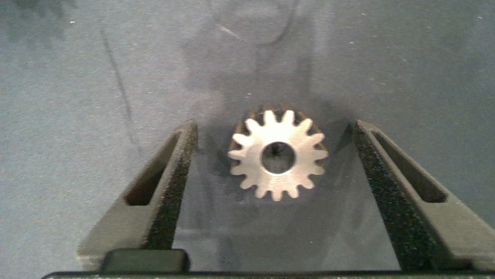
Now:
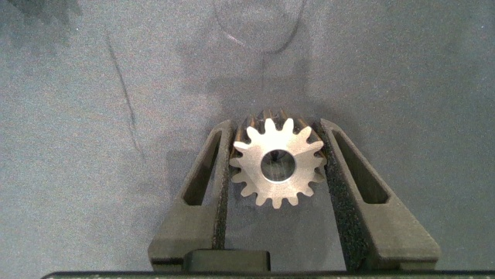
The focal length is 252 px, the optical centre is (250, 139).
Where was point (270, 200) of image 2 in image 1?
[270, 192]
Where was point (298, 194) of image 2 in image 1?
[298, 186]
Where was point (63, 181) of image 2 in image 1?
[60, 174]
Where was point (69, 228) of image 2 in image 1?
[68, 221]
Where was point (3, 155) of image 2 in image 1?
[1, 148]
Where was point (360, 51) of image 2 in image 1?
[356, 43]
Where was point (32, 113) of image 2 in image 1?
[29, 107]
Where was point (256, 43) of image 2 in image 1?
[251, 35]
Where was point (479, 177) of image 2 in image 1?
[477, 170]
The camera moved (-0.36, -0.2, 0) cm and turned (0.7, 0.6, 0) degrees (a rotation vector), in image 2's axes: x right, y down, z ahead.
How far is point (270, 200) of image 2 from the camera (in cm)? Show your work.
Match in image 1: (270, 192)
Lens distortion: small
Without the rotation = (270, 192) rotated by (-0.7, -0.6, 0) degrees = (267, 195)
Parallax in y = 195 - 200 = -5 px, too small to triangulate
Estimated depth ≈ 14.2 cm
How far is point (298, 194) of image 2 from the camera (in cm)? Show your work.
Match in image 1: (298, 186)
Lens distortion: small
Without the rotation = (298, 186) rotated by (-0.7, -0.6, 0) degrees = (295, 189)
Parallax in y = 189 - 194 = -5 px, too small to triangulate
Estimated depth ≈ 14.0 cm
